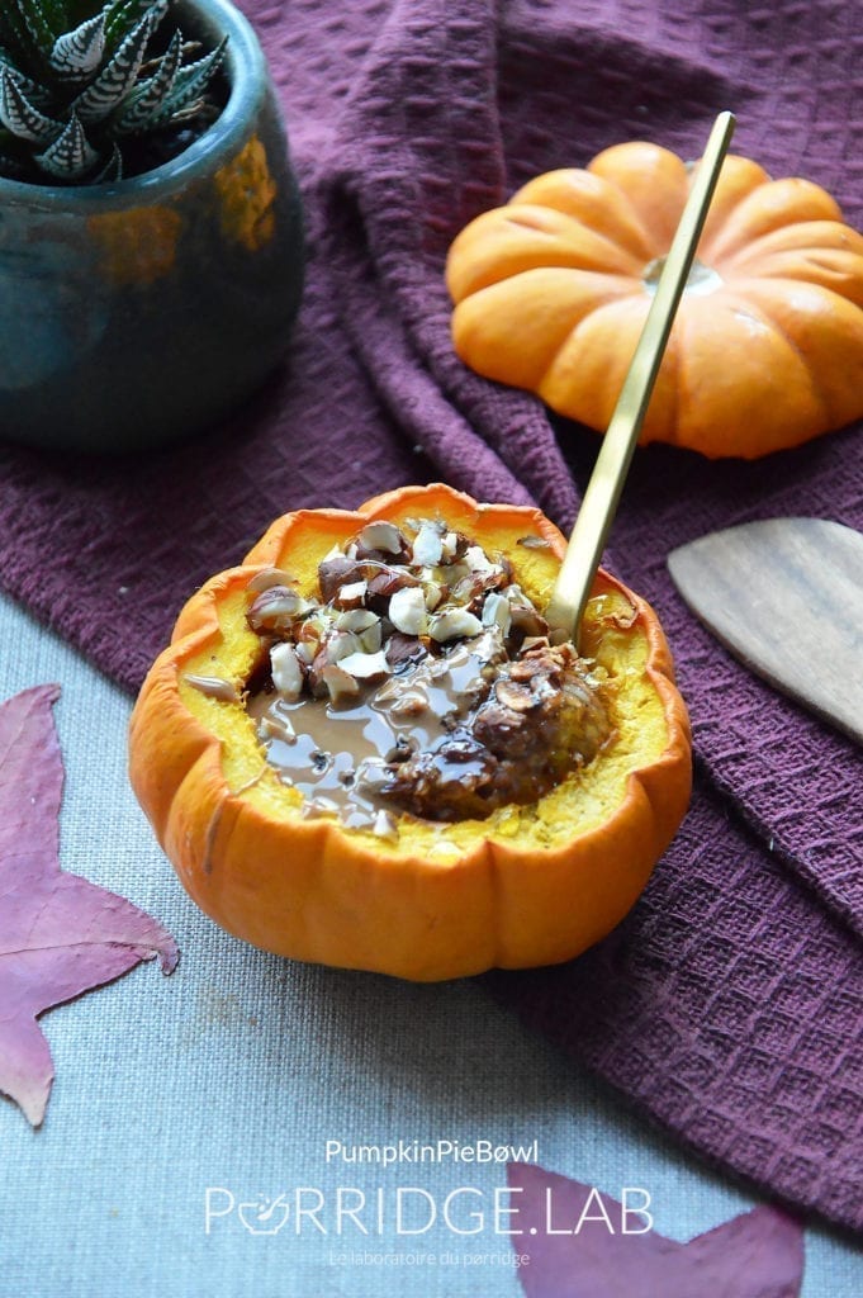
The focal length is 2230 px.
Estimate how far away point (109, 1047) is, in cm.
51.2
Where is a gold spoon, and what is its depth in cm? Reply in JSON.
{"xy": [635, 401], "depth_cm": 55.4}
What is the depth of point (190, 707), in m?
0.496
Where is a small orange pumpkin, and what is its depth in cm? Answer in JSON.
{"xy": [422, 863], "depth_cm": 47.1}
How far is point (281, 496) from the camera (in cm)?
61.0
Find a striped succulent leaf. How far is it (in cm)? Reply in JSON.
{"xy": [115, 75], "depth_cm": 54.6}
